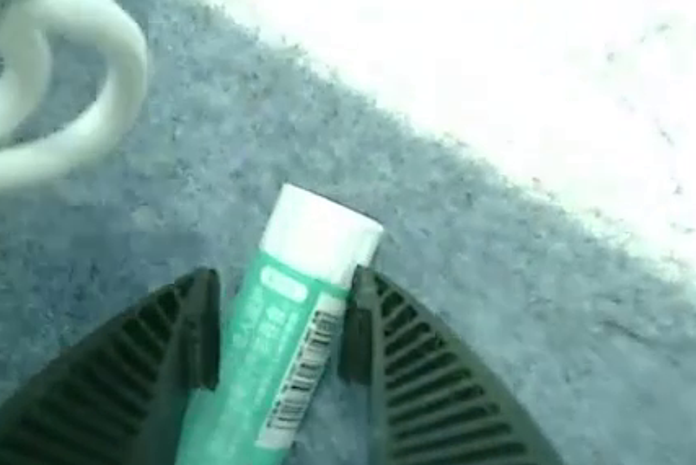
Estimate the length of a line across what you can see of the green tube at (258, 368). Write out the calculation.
Actual size ≈ 1.8 cm
Endpoints: (222, 353), (314, 392)
Size in the image = √((314 - 222)² + (392 - 353)²) = 100 px
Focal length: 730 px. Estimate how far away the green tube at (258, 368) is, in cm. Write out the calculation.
Depth = focal length × actual size / size in the image = 730 × 1.8 / 100 = 13.1 cm
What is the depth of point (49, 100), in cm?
15.7
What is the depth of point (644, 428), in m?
0.129
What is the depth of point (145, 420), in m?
0.094
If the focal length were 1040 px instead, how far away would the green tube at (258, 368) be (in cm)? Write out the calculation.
Depth = focal length × actual size / size in the image = 1040 × 1.8 / 100 = 18.7 cm
